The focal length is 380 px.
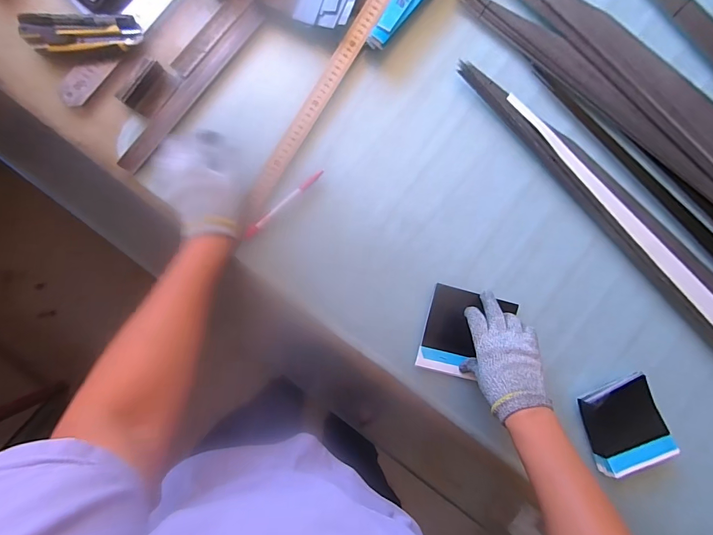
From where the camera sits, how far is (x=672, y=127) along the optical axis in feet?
1.972

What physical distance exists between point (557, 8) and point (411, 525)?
0.772m

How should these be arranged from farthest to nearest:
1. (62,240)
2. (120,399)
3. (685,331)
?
(62,240)
(685,331)
(120,399)

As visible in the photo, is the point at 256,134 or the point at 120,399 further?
the point at 256,134

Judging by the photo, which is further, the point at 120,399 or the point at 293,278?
the point at 293,278

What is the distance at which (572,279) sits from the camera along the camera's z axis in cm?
58.8

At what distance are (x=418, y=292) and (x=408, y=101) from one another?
0.936ft

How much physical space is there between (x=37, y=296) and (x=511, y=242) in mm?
1506

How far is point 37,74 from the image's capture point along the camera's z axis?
0.515 meters

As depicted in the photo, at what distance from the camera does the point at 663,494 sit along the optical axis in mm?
629

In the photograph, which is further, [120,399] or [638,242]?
[638,242]

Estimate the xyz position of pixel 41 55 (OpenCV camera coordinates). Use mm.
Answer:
(-416, -280, 503)

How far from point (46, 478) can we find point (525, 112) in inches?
25.61

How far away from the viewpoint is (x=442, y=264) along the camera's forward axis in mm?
561

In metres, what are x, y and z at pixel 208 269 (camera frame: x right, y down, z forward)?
(-0.157, 0.002, 0.403)

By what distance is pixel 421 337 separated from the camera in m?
0.556

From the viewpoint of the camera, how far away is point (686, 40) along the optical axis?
61.4cm

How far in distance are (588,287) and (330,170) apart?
1.418 ft

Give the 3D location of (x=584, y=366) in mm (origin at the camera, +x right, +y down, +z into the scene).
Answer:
(356, 154, 595)

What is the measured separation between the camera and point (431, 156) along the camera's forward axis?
570 mm

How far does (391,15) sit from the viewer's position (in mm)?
531

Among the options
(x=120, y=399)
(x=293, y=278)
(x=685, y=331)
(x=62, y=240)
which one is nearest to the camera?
(x=120, y=399)

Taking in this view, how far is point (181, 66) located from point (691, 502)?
104.8cm
